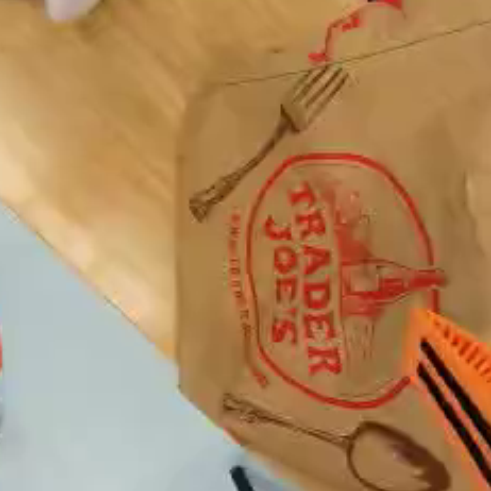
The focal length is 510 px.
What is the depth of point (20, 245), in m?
1.15
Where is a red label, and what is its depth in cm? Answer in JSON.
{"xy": [332, 300], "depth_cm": 36.5}
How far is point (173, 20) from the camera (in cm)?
49.0
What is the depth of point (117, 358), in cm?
123.0
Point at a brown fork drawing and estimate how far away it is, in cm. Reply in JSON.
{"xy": [313, 92], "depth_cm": 33.0}
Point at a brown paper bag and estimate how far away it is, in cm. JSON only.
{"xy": [370, 177], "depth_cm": 32.7}
